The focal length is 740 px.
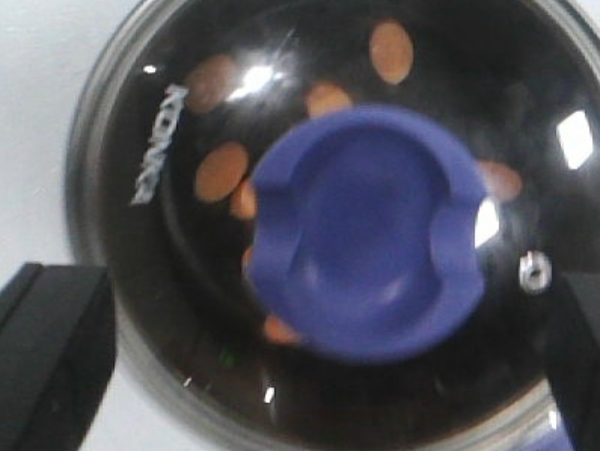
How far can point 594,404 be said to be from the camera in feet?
0.297

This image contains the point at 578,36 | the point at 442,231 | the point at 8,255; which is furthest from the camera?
the point at 8,255

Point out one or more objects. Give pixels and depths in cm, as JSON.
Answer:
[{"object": "lid", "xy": [359, 193], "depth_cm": 17.8}, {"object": "ham", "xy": [392, 50], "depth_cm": 29.4}]

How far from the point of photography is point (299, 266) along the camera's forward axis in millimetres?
177

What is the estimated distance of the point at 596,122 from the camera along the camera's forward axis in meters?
0.220

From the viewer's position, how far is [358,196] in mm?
178

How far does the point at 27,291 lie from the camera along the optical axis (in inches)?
3.88

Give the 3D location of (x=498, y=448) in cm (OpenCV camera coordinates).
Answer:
(6.0, 6.6, 22.8)

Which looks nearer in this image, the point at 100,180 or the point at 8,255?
the point at 100,180

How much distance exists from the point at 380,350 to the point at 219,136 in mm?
153

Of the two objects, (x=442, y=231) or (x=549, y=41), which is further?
(x=549, y=41)

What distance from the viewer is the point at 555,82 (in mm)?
234

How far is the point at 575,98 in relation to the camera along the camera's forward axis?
0.743 ft

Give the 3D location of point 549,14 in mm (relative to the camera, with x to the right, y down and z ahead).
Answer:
(73, -62, 210)

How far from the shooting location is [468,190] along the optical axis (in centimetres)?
17.0

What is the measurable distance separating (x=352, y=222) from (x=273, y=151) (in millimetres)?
26

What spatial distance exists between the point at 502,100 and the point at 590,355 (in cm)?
20.0

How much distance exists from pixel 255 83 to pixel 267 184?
0.452ft
